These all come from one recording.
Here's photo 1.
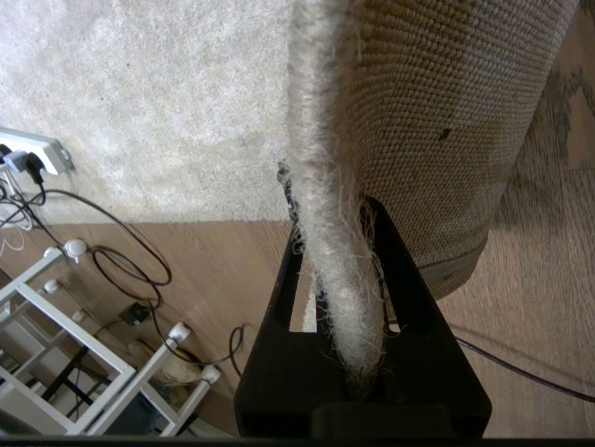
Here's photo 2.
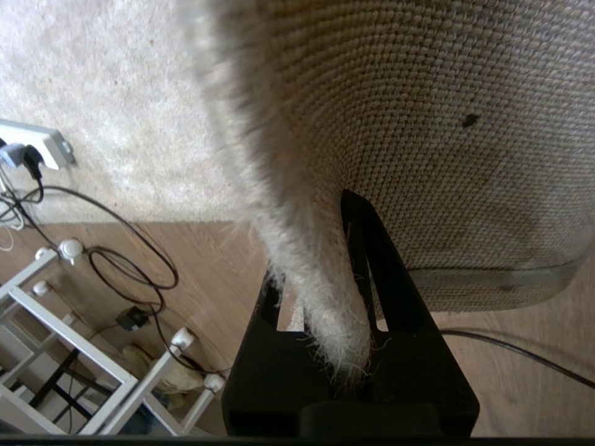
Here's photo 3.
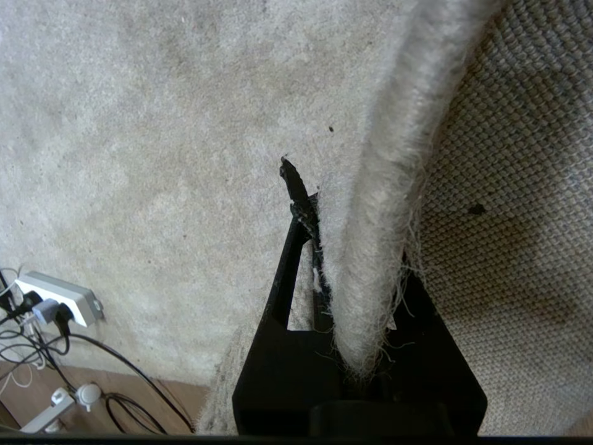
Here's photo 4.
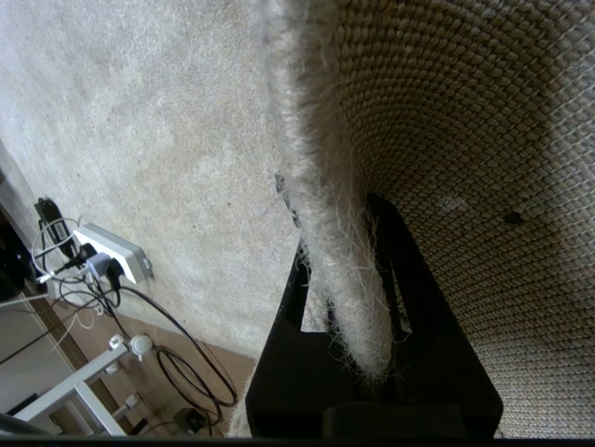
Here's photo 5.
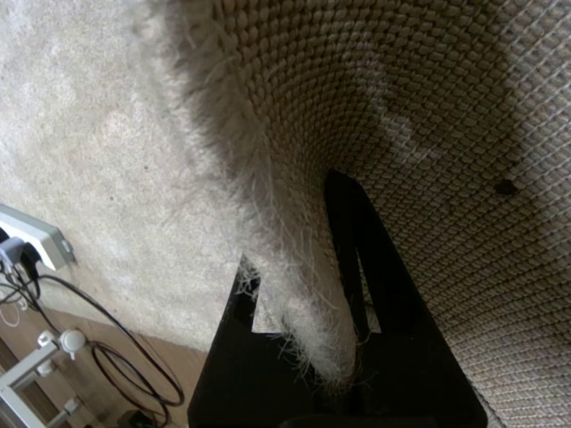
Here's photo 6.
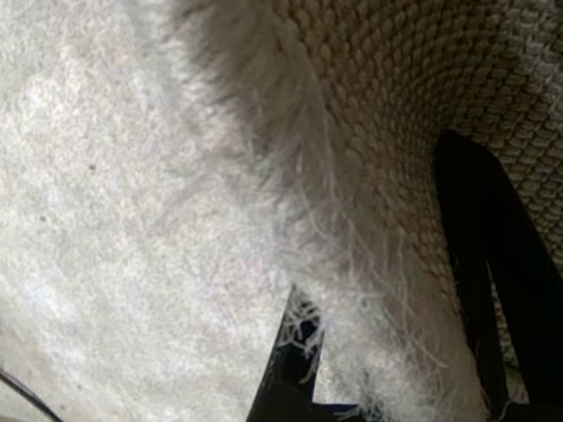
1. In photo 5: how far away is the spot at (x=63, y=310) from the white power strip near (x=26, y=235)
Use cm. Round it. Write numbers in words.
Twenty-nine centimetres
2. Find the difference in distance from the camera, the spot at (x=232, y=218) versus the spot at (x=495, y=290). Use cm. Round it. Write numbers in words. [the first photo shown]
Fifteen centimetres
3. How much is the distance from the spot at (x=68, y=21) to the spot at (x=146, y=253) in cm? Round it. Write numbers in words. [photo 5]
Twenty-four centimetres
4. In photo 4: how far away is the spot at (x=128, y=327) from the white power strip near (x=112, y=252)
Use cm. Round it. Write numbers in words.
Forty centimetres
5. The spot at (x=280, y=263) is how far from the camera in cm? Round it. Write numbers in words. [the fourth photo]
Forty-one centimetres
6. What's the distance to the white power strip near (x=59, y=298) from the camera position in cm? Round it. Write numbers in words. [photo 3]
Sixty-six centimetres
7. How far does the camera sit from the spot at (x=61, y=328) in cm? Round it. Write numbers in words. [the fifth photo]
Ninety-eight centimetres
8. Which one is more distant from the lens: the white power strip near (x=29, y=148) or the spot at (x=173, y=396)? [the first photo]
The spot at (x=173, y=396)
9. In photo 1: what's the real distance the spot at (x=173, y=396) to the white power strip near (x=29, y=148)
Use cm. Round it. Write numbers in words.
Eighty-three centimetres
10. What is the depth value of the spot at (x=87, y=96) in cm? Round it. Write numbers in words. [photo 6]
Thirty-eight centimetres
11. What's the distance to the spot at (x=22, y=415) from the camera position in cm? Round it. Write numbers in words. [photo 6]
Eighty-four centimetres
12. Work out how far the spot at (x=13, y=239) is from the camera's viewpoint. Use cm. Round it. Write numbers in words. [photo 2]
One hundred eleven centimetres
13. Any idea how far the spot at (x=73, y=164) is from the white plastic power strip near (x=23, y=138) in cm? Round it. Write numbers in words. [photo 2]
Eight centimetres
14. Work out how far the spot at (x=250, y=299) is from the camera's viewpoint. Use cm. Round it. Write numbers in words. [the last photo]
Thirty-nine centimetres
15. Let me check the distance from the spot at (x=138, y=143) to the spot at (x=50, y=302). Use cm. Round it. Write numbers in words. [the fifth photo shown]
Sixty-seven centimetres
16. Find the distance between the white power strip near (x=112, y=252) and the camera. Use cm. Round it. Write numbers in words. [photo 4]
Sixty-seven centimetres
